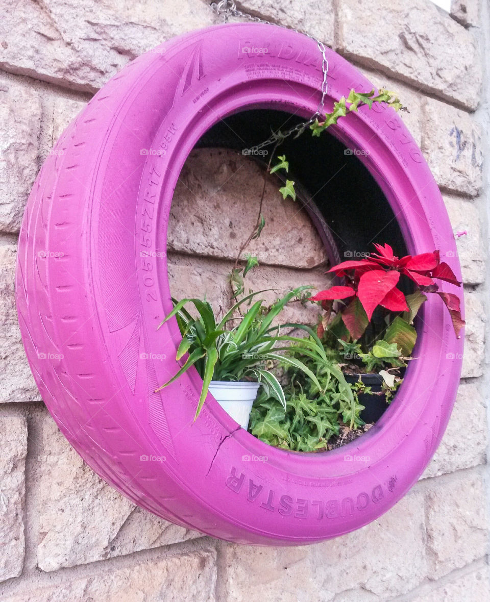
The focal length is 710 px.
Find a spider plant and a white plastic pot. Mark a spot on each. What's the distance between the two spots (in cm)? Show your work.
Spider plant: pixel (245, 345), depth ≈ 93.1 cm
White plastic pot: pixel (235, 398), depth ≈ 92.4 cm
Gap in the image plane ≈ 7.0 cm
Depth gap = 93.1 − 92.4 = 0.7 cm
Distance = √(gap in the image plane² + depth gap²) = √(7.0² + 0.7²) = 7.0 cm
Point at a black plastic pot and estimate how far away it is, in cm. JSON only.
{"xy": [369, 398], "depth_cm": 104.1}
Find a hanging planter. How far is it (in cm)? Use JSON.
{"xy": [136, 298], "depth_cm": 80.7}
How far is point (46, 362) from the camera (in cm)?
81.7
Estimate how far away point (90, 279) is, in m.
0.78
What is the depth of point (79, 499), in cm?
92.0
